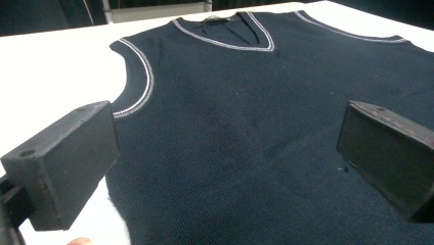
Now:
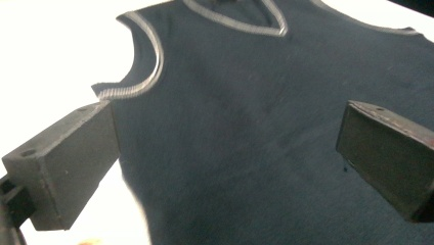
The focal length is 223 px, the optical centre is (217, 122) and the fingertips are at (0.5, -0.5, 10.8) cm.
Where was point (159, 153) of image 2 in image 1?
[145, 171]
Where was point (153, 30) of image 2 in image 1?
[144, 54]
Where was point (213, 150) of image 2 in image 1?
[199, 166]
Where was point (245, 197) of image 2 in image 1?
[230, 210]
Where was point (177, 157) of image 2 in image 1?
[163, 174]
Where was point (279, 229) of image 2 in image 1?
[266, 241]
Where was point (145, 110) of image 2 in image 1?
[134, 130]
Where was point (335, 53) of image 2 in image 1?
[322, 65]
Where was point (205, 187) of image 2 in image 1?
[190, 202]
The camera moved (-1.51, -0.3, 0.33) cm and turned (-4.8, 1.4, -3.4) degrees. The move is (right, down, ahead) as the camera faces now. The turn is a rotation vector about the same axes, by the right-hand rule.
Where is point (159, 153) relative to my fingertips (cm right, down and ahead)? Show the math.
Same point in image 1: (145, 171)
Lens distortion: small
Corrected for the turn = (145, 171) rotated by (4.8, -1.4, 3.4) degrees = (138, 148)
Disparity in x = 138 - 159 = -21 px
Pixels from centre = 138 - 217 = -79 px
Depth = (focal length × move right - pixels from centre × move ahead) / disparity = (223 × (-1.51) - (-79) × 0.33) / (-21) = (-336.73 - (-26.07)) / (-21) = -310.66 / (-21) = 14.8 cm
Right of the camera = (x - centre x) × depth / focal length = (159 - 217) × 14.8 / 223 = -3.8 cm
Down from the camera = (y - centre y) × depth / focal length = (153 - 122) × 14.8 / 223 = 2.1 cm
Offset = (right, down, depth) - fingertips = (-3.8, 2.1, 14.8) - (0.5, -0.5, 10.8) = (-4.3, 2.6, 4.0) cm
Between the fingers? no
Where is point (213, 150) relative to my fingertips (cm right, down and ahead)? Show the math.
Same point in image 1: (199, 166)
Lens distortion: small
Corrected for the turn = (199, 166) rotated by (4.8, -1.4, 3.4) degrees = (192, 146)
Disparity in x = 192 - 213 = -21 px
Pixels from centre = 192 - 217 = -25 px
Depth = (focal length × move right - pixels from centre × move ahead) / disparity = (223 × (-1.51) - (-25) × 0.33) / (-21) = (-336.73 - (-8.25)) / (-21) = -328.48 / (-21) = 15.6 cm
Right of the camera = (x - centre x) × depth / focal length = (213 - 217) × 15.6 / 223 = -0.3 cm
Down from the camera = (y - centre y) × depth / focal length = (150 - 122) × 15.6 / 223 = 2.0 cm
Offset = (right, down, depth) - fingertips = (-0.3, 2.0, 15.6) - (0.5, -0.5, 10.8) = (-0.8, 2.5, 4.8) cm
Between the fingers? no
